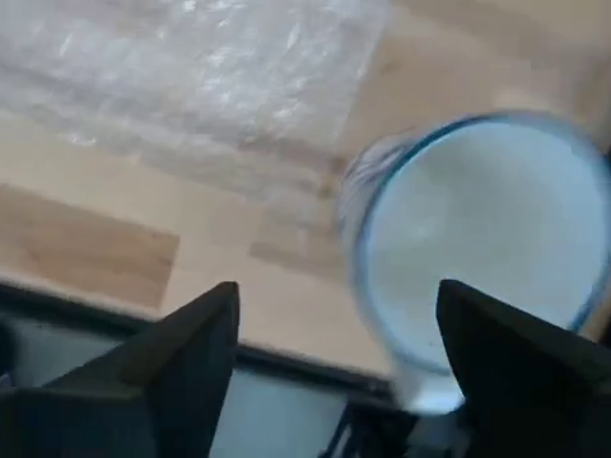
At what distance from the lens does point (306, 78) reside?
8.32 inches

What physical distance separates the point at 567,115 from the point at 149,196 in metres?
0.234

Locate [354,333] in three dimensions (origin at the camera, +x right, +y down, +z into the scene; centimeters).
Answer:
(3.0, 6.3, 25.0)

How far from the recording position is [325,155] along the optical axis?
22.2 centimetres

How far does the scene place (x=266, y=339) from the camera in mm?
245

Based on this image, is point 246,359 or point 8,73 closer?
point 8,73

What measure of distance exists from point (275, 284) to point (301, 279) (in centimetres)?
1.5

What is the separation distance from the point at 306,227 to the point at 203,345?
15.8 cm

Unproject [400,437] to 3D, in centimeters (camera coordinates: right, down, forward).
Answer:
(6.3, 13.9, 27.4)

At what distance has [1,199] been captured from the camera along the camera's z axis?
21.0 centimetres

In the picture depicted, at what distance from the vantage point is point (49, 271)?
22.1cm

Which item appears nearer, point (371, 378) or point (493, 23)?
point (493, 23)

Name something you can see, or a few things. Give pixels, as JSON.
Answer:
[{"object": "white mug", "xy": [479, 242]}]

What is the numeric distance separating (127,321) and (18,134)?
0.111 meters

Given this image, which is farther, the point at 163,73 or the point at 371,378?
the point at 371,378

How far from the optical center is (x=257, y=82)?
0.687ft

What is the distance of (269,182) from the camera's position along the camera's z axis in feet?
0.729

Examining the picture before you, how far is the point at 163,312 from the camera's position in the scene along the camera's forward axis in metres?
0.234
